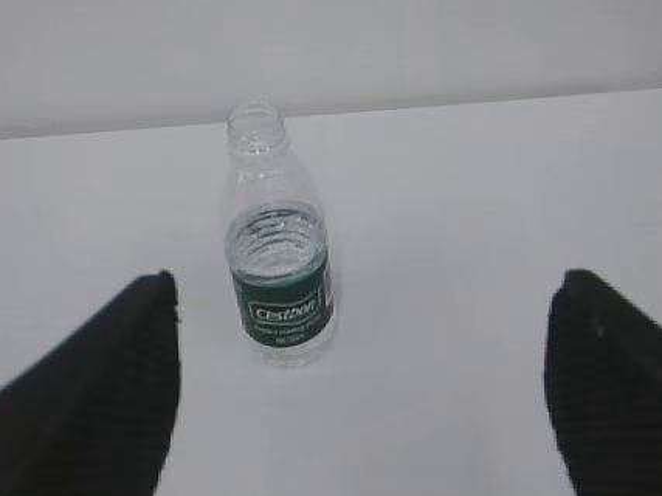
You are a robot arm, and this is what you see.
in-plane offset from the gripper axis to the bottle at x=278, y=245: 3.9cm to the left; 15.6cm down
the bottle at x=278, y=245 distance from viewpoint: 42.4cm
